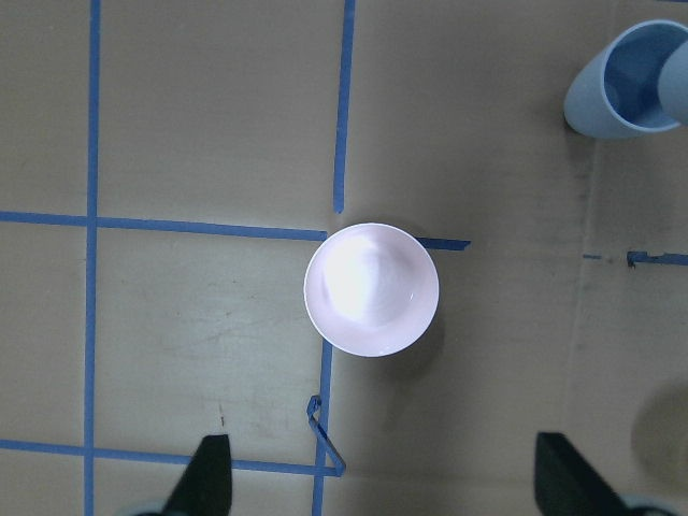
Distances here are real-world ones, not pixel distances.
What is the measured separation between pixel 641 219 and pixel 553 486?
0.41 meters

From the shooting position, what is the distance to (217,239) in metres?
0.48

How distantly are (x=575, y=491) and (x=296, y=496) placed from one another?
445 mm

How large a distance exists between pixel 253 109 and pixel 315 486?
37.9 cm

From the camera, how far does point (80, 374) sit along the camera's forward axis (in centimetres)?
50.2

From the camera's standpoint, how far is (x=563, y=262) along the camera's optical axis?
473 mm

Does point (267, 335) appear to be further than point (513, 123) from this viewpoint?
Yes

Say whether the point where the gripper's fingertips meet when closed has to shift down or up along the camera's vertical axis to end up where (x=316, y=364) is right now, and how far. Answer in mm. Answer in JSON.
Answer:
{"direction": "down", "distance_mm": 48}

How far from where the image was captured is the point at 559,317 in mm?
479

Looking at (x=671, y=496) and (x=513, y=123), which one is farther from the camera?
(x=671, y=496)

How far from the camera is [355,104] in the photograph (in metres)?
0.46

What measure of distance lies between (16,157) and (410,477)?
0.50 metres

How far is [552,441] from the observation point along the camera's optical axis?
13.7cm

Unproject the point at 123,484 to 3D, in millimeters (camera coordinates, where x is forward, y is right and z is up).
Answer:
(514, -234, -235)

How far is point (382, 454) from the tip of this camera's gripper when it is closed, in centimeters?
36.7

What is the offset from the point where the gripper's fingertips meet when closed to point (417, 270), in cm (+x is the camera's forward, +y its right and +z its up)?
(29.6, 5.1, 4.6)

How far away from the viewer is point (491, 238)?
0.47 metres

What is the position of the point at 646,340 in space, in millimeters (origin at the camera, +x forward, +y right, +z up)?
(478, 287, -80)

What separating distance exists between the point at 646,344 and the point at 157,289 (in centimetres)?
47.8

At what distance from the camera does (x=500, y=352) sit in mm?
484

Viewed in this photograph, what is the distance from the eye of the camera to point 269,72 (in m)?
0.46

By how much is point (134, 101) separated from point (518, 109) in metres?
0.36

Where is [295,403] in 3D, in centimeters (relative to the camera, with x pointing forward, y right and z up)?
(49.8, -5.4, -14.6)

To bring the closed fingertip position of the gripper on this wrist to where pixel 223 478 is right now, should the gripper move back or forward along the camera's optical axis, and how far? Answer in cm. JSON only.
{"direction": "back", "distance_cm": 2.4}
